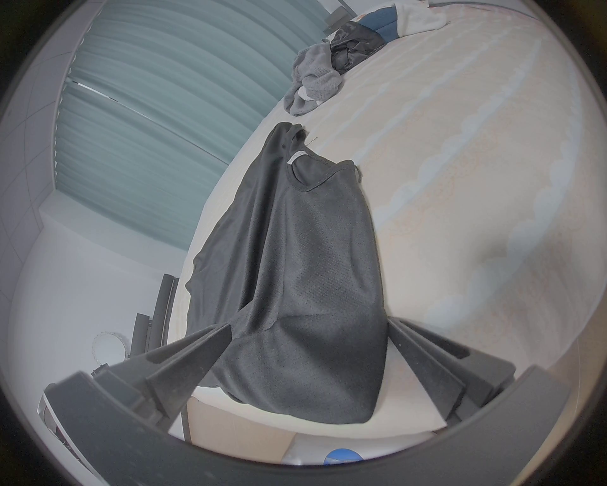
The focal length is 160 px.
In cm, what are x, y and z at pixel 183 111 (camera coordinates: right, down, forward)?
(-105.1, -116.4, 98.6)

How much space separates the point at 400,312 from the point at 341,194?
103mm

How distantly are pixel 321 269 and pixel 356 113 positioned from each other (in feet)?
0.705

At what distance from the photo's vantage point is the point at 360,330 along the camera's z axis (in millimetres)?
84

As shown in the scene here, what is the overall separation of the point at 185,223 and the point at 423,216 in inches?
97.14

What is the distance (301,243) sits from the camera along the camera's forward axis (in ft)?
0.493

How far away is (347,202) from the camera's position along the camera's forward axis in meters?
0.133

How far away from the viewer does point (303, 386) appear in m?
0.084

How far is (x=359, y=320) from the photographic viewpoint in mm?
86

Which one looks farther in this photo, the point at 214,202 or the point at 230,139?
the point at 230,139

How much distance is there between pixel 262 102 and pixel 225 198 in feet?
3.842

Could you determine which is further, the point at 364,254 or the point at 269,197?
the point at 269,197

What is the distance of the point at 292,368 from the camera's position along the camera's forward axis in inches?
3.67

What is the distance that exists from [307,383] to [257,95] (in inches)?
67.33

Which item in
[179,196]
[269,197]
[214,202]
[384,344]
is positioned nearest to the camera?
[384,344]

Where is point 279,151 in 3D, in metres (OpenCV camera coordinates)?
(-0.046, -0.183, 0.298)

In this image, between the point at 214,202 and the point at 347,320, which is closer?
the point at 347,320

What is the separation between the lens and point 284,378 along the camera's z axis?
9.4 centimetres

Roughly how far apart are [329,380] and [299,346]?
0.029 meters

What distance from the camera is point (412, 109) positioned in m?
0.116

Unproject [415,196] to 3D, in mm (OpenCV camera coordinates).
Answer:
(77, -32, 95)

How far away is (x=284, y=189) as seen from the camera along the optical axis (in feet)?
0.716

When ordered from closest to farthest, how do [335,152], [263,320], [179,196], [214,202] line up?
[263,320]
[335,152]
[214,202]
[179,196]
